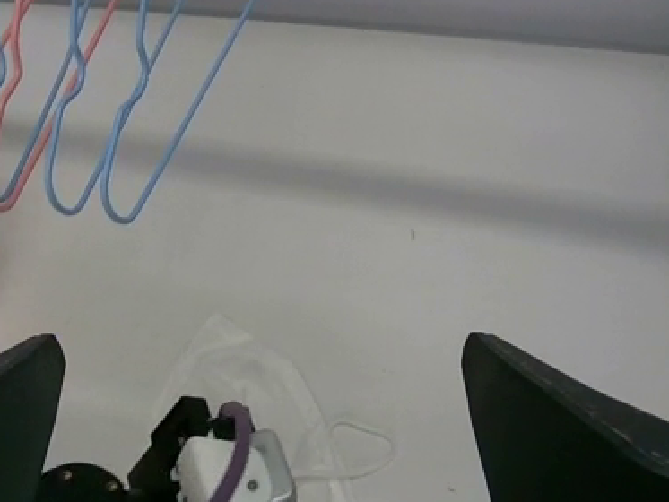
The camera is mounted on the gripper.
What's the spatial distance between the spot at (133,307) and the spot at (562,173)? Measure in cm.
44.0
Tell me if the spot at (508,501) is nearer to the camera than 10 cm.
no
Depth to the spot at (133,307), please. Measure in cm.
65.3
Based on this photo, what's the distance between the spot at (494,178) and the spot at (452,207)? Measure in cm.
5.5
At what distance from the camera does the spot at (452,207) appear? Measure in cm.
70.1
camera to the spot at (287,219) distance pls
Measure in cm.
70.2
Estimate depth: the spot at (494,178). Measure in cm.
71.7
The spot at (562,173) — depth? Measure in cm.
71.7
